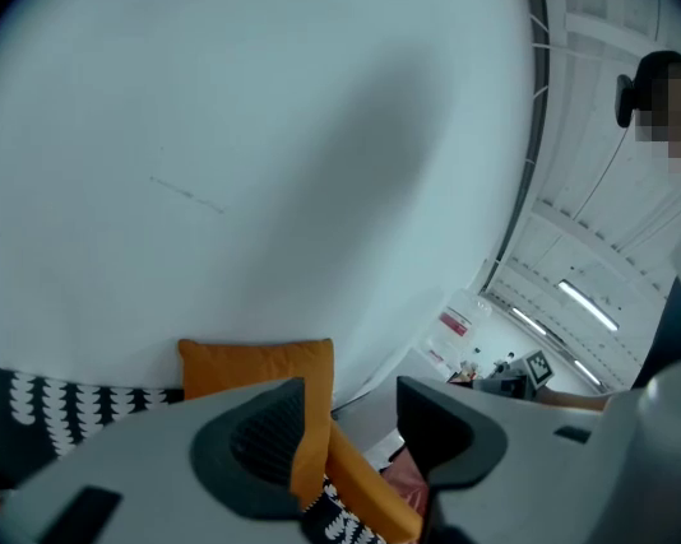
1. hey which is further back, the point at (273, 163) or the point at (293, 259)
The point at (293, 259).
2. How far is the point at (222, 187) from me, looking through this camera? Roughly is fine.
Roughly 8 in.
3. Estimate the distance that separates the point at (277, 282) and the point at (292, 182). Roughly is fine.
Roughly 7 in.
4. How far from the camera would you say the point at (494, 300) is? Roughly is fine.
Roughly 187 in.
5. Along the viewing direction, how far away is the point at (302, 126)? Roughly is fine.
Roughly 9 in.
